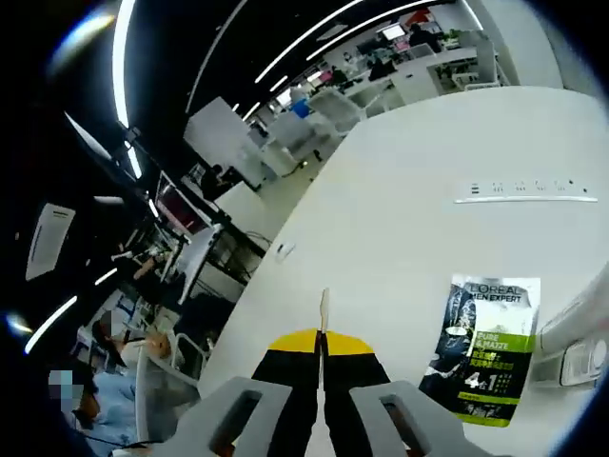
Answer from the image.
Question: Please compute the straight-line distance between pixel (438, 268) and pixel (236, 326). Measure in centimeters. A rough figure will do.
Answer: around 42 cm

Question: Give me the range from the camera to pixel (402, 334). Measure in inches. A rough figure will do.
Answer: around 8 in

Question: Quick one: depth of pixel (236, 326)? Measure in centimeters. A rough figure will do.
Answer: around 41 cm

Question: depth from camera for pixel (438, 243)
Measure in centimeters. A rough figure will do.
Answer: around 24 cm

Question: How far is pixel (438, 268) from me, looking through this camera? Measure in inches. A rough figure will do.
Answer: around 9 in

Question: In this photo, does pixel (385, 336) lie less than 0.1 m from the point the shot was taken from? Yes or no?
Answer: no

